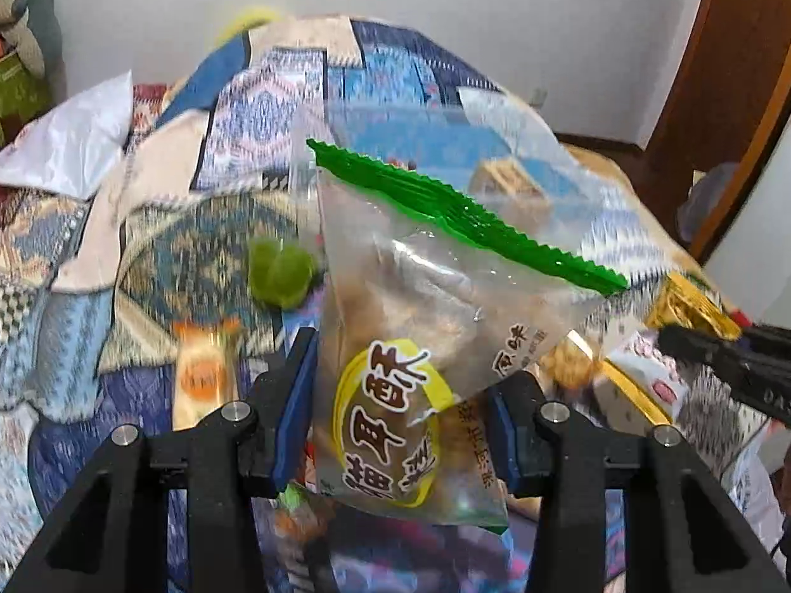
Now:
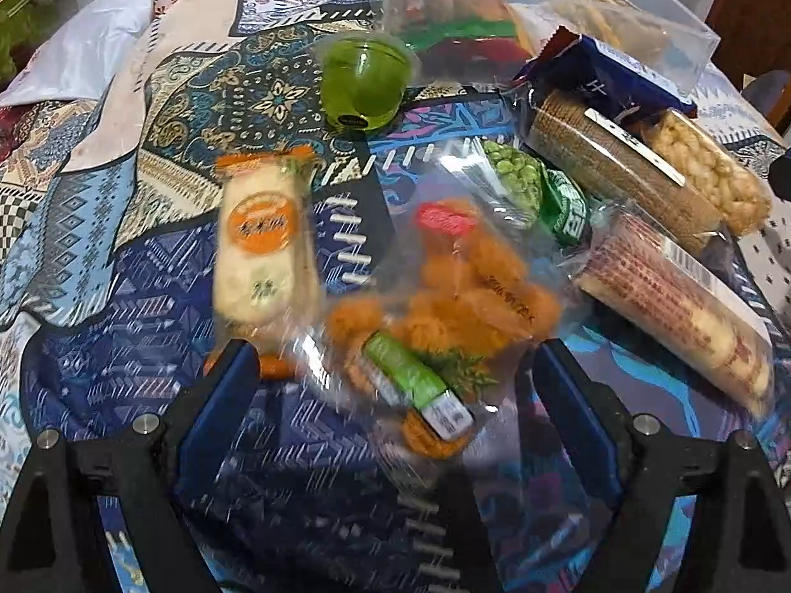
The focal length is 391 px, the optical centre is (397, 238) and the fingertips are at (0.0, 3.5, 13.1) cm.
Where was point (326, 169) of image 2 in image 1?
[250, 338]
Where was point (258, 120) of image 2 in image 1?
[206, 285]
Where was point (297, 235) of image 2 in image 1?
[226, 389]
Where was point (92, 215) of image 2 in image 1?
[77, 333]
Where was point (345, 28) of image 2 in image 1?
[279, 203]
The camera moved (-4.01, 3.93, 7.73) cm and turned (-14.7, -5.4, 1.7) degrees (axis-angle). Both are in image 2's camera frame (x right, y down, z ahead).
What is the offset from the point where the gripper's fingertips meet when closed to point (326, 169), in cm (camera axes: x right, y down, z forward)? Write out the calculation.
Match in image 1: (250, 338)
Lens distortion: too large to triangulate
Depth by eye ≈ 19.0 cm
Right of the camera ≈ -3.6 cm
Down from the camera ≈ -3.4 cm
Offset = (right, down, depth) − fingertips = (-3.6, -3.4, 19.0) − (0.0, 3.5, 13.1) = (-3.6, -6.9, 5.9) cm
Between the fingers? no
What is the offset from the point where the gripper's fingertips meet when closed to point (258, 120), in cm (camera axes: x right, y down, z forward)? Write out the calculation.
Match in image 1: (206, 285)
Lens distortion: too large to triangulate
Depth by eye ≈ 22.1 cm
Right of the camera ≈ -8.5 cm
Down from the camera ≈ -7.3 cm
Offset = (right, down, depth) − fingertips = (-8.5, -7.3, 22.1) − (0.0, 3.5, 13.1) = (-8.5, -10.8, 9.0) cm
Between the fingers? no
